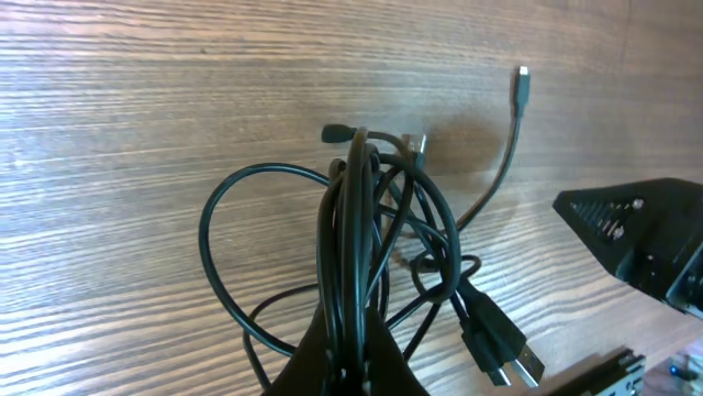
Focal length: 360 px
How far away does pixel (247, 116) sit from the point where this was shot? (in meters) Around 0.205 m.
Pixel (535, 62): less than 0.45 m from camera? Yes.
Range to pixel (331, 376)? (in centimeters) Around 6.7 cm.
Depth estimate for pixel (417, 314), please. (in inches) Around 11.4 in.
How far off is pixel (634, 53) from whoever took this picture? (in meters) Around 0.362 m.
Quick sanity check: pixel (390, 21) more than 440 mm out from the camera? No.
